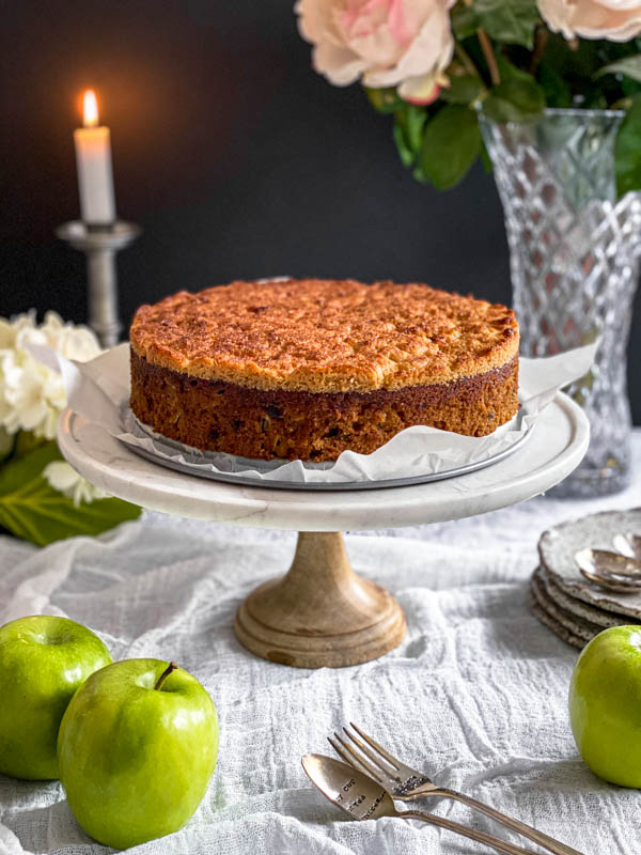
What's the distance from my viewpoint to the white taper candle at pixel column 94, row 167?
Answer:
1223 millimetres
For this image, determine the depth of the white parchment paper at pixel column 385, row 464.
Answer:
842 millimetres
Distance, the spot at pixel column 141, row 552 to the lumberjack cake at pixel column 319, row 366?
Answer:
299 millimetres
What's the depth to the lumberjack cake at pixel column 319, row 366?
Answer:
846 millimetres
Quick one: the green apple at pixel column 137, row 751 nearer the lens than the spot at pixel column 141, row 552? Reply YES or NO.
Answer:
YES
